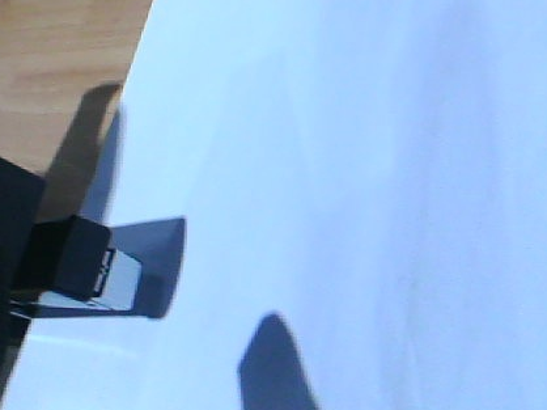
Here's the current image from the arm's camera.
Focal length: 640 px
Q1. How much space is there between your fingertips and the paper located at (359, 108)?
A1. 11.1 cm.

